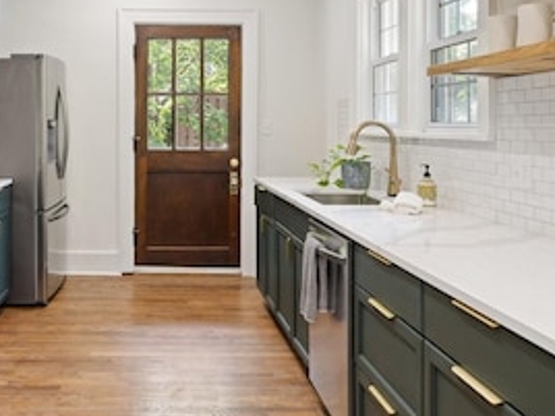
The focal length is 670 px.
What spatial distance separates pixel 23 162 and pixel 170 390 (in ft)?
6.26

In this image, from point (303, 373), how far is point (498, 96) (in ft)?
5.48

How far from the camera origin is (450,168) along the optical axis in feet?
10.6

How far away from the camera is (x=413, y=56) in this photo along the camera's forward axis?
354 cm

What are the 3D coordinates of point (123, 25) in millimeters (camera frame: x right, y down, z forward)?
(-1246, -1473, 5222)

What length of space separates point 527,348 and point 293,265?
224 cm

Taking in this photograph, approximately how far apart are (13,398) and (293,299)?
149 centimetres

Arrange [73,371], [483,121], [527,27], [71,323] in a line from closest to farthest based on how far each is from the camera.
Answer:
[527,27], [483,121], [73,371], [71,323]

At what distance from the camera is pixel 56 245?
4794mm

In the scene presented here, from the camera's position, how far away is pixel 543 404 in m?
1.43

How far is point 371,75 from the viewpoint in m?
4.40

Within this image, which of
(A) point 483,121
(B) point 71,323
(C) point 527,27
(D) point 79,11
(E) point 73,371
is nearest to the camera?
(C) point 527,27

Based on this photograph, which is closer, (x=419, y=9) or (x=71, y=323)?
(x=419, y=9)

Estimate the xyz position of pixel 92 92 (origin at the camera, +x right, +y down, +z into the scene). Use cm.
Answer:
(-151, -94, 526)

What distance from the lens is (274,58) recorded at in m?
5.50

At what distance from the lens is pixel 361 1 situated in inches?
171

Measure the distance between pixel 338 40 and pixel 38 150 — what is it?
2.26m

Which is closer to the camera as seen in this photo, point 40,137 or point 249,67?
point 40,137

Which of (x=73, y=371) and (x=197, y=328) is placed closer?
(x=73, y=371)

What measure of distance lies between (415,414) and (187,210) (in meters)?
3.73

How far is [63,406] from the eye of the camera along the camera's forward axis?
118 inches

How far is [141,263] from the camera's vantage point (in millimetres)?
5598

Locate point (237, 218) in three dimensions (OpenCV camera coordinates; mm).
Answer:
(-354, 77, 5665)
